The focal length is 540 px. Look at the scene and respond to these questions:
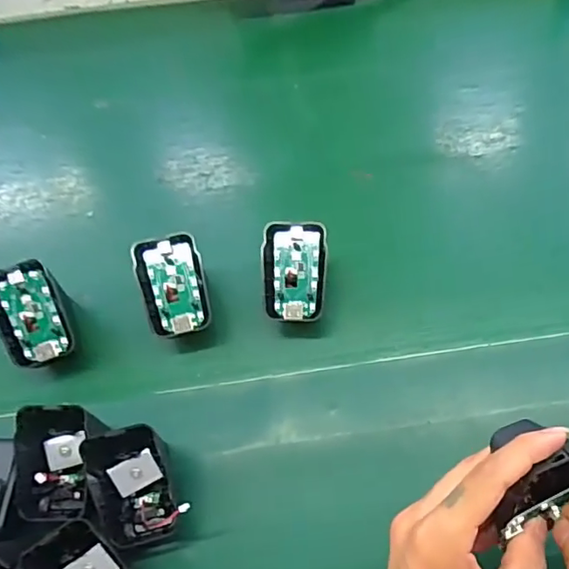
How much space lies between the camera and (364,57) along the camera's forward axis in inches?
25.29

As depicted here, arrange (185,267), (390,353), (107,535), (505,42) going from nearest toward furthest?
(107,535) → (390,353) → (185,267) → (505,42)

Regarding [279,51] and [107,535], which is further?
[279,51]

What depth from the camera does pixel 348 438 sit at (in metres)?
0.345

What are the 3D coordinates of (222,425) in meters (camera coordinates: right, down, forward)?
(-0.039, 0.097, 0.367)

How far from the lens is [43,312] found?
0.430m

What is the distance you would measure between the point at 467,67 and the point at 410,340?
0.396m

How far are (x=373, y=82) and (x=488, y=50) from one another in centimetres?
13.2

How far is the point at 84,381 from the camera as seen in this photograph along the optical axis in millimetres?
423

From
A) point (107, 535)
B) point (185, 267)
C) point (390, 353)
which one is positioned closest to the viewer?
point (107, 535)

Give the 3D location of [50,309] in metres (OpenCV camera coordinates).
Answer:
(-0.155, 0.026, 0.431)

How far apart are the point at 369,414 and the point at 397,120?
413 mm

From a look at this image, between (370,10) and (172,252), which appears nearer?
(172,252)

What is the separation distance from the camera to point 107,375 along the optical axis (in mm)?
421

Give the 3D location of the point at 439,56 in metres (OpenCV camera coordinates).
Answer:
(0.178, -0.240, 0.642)

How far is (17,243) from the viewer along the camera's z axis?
1.692ft

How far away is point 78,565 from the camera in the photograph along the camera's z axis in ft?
1.067

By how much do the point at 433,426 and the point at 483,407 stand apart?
36 millimetres

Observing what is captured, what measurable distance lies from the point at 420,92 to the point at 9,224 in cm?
42.8

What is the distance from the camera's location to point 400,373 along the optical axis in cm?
36.0

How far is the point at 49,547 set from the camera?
31.6 cm

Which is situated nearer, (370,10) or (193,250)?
(193,250)
